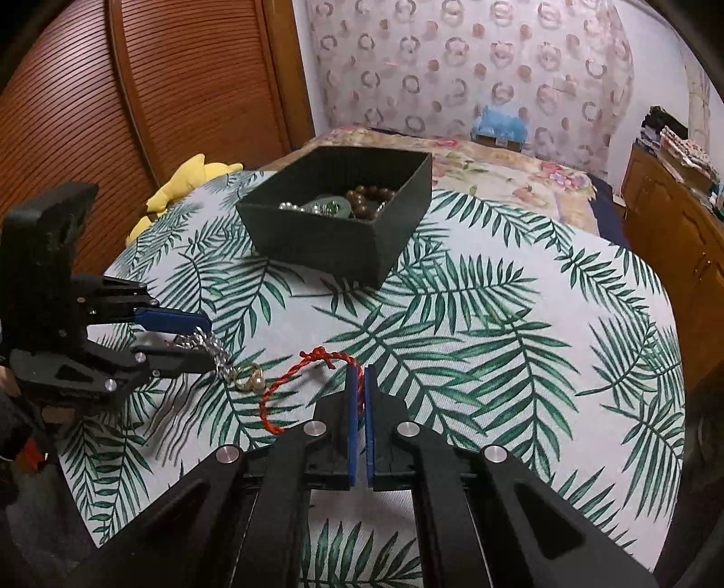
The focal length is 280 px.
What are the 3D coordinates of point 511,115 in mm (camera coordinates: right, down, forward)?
(999, -1263, 1332)

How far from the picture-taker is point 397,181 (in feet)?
0.83

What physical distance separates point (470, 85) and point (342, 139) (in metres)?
1.04

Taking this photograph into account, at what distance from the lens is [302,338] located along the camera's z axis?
0.18 meters

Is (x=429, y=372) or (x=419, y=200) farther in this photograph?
(x=419, y=200)

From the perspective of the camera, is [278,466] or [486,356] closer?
[278,466]

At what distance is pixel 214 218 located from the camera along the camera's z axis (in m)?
0.31

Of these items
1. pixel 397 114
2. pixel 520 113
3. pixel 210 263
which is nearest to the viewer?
pixel 210 263

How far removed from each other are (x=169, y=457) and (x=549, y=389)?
0.806ft

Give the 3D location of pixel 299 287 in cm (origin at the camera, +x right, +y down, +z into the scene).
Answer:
(-4.7, -1.3, 21.2)

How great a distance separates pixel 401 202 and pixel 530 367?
139 mm

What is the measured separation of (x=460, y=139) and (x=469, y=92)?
0.69 m

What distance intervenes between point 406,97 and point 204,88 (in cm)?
143.2

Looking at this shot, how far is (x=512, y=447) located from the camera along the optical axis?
0.12 m

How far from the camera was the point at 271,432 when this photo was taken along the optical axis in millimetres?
142

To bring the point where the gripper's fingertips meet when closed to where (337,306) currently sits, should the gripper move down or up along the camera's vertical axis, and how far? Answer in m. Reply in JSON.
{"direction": "up", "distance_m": 0.035}

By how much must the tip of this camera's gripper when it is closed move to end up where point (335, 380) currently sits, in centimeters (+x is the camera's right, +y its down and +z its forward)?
(-1.6, 0.8, 3.1)

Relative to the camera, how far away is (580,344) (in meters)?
0.15

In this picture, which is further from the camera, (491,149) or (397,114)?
(397,114)

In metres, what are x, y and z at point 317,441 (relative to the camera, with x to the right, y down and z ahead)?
(-0.013, 0.040, 0.074)

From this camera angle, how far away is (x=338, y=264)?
201 millimetres

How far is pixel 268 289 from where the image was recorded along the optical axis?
0.22 m

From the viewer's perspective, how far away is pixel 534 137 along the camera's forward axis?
135.1 centimetres

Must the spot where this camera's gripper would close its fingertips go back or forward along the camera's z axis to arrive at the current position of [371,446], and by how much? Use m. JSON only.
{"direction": "back", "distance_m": 0.054}

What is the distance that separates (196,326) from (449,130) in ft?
6.80

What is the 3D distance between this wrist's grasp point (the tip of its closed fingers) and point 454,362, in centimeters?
6.1

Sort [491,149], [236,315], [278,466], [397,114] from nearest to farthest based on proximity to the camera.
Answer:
[278,466]
[236,315]
[491,149]
[397,114]
